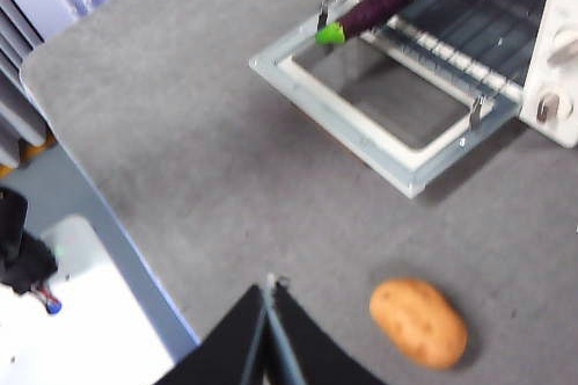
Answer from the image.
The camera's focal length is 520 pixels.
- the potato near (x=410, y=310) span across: 5.9 cm.
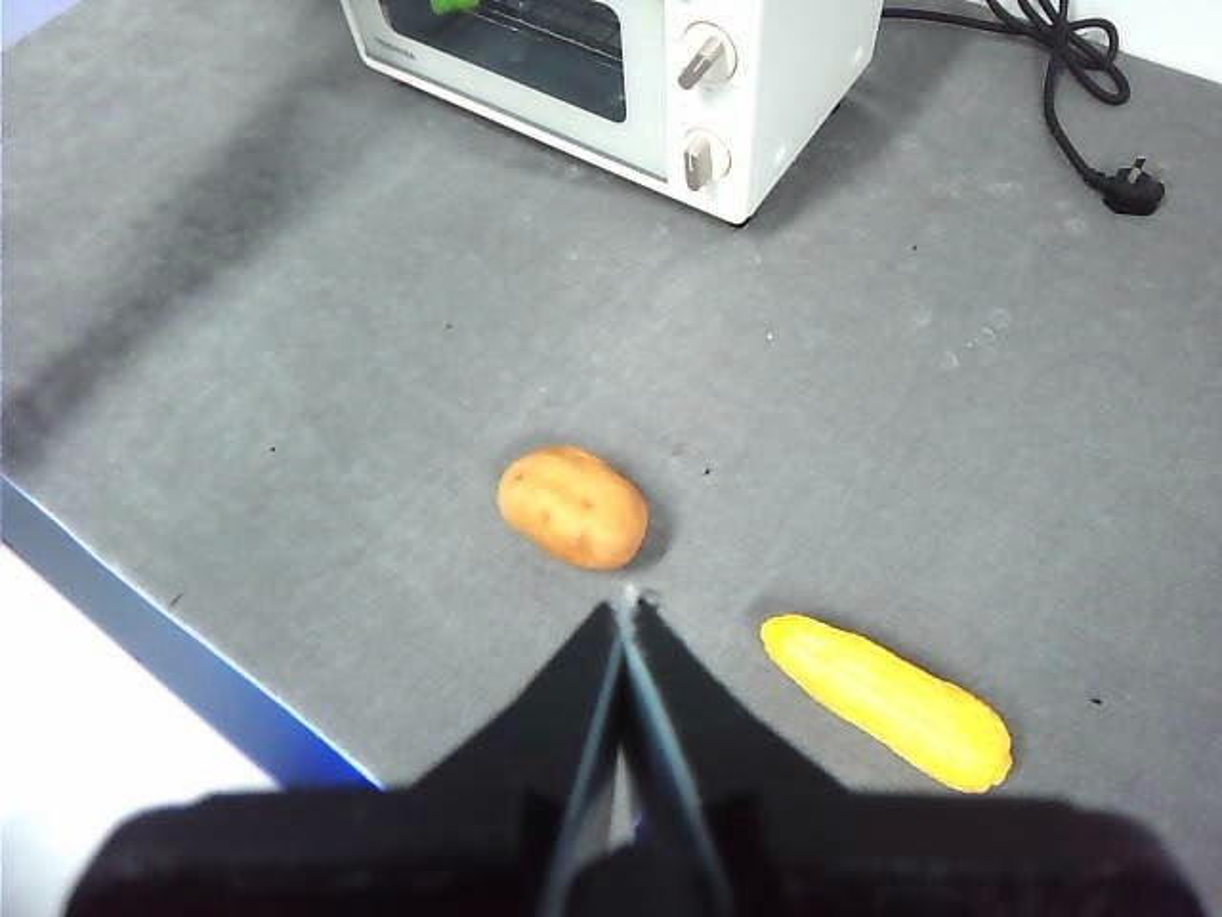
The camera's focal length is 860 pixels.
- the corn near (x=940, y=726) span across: 4.1 cm.
